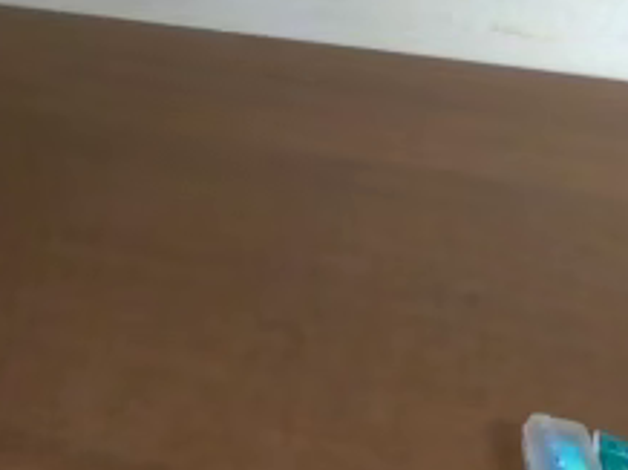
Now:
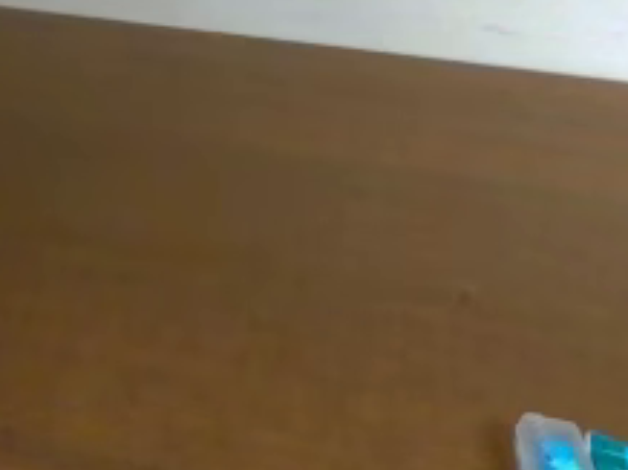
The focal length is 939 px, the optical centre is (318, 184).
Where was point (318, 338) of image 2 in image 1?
[325, 338]
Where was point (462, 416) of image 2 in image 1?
[469, 417]
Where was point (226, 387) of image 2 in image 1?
[233, 387]
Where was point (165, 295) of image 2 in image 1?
[173, 294]
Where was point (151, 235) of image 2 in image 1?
[158, 233]
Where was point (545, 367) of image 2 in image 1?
[553, 368]
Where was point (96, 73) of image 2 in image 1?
[103, 72]
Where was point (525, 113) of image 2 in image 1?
[533, 113]
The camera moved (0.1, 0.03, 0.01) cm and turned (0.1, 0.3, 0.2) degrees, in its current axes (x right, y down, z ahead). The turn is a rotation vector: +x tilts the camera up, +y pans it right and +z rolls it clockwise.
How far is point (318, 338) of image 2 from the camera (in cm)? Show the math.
Same point in image 1: (325, 338)
Lens distortion: small
Without the rotation = (325, 338) rotated by (-0.1, -0.3, -0.2) degrees = (321, 340)
Parallax in x = 321 - 318 = 3 px, too small to triangulate
Estimated depth ≈ 38.7 cm
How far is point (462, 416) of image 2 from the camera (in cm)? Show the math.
Same point in image 1: (469, 417)
Lens distortion: small
Without the rotation = (469, 417) rotated by (-0.1, -0.3, -0.2) degrees = (465, 418)
Parallax in x = 465 - 462 = 3 px, too small to triangulate
Estimated depth ≈ 34.9 cm
